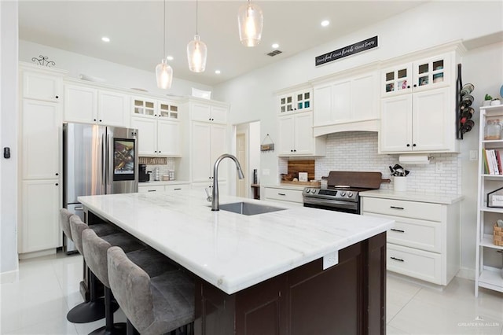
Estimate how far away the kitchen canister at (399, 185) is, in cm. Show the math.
Endpoints: (399, 176), (399, 191)
Actual size ≈ 19.3 cm
Apparent size = 191 - 176 = 15 px
Focal length ≈ 260 px
Depth = focal length · actual size / apparent size = 260 · 19.3 / 15 = 334.5 cm
